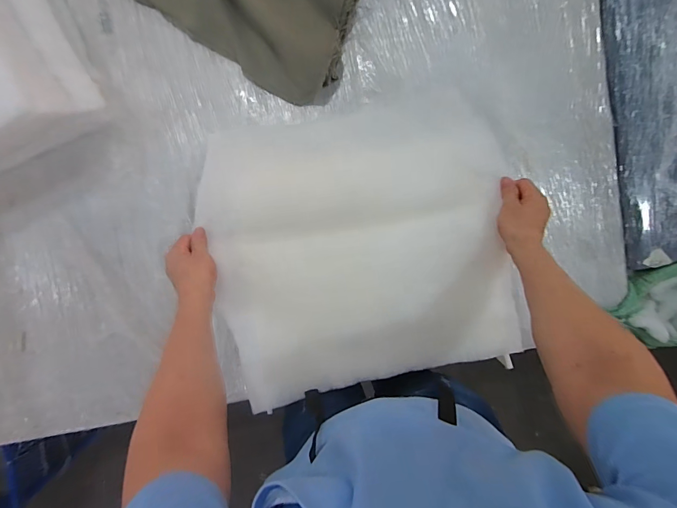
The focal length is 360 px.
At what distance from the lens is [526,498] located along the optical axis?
253mm

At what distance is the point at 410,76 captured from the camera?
2.207 ft

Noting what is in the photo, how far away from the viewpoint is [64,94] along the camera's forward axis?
565mm

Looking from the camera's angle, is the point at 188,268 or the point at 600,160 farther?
the point at 600,160

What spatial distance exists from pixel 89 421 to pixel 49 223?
0.400 metres

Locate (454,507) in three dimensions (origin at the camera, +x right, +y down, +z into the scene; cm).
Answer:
(8.6, 18.8, 26.5)

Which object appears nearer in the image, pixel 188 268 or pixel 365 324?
pixel 188 268

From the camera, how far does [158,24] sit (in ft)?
2.150

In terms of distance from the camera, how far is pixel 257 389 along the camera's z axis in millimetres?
645

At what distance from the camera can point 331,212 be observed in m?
0.665

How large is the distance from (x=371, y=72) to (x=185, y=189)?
16.38 inches

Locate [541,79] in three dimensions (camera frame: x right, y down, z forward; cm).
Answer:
(38.2, -32.8, 67.0)

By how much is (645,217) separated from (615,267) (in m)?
0.116

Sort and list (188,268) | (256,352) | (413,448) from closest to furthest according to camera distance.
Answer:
1. (413,448)
2. (188,268)
3. (256,352)

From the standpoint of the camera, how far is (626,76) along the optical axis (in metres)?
0.683

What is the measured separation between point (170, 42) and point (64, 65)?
17.9 centimetres

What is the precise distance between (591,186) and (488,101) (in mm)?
265

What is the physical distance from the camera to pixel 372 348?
0.660 m

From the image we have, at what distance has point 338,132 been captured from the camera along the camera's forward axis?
685mm

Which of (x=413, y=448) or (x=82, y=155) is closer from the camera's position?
(x=413, y=448)

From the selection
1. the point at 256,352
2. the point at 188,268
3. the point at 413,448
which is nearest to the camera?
the point at 413,448

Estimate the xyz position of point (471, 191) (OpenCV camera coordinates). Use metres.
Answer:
(0.238, -0.111, 0.638)

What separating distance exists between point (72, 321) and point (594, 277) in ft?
3.364
